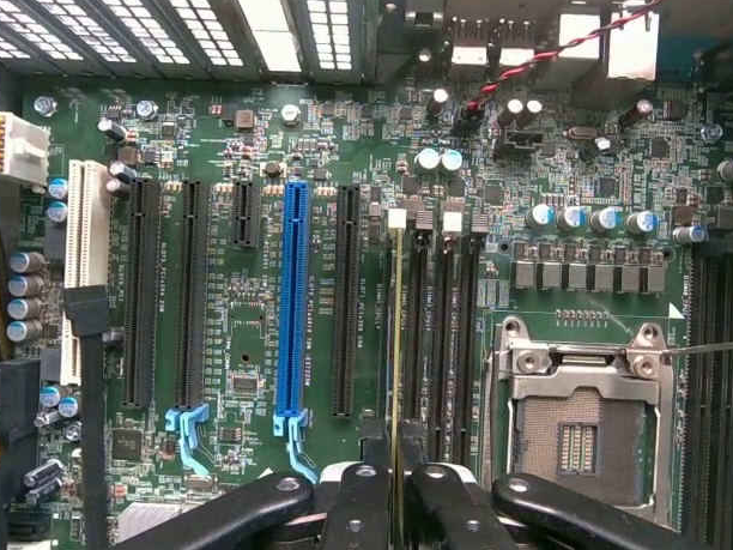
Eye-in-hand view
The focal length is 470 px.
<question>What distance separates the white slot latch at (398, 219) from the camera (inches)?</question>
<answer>6.8 inches</answer>
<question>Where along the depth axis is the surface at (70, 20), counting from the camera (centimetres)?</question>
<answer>15.1 centimetres</answer>
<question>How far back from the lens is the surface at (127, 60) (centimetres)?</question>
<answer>17.7 centimetres</answer>
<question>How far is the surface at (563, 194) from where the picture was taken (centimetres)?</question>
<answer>19.2 centimetres</answer>
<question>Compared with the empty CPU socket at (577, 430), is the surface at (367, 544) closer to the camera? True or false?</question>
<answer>True</answer>
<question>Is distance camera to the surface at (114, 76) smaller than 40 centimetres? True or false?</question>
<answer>True</answer>
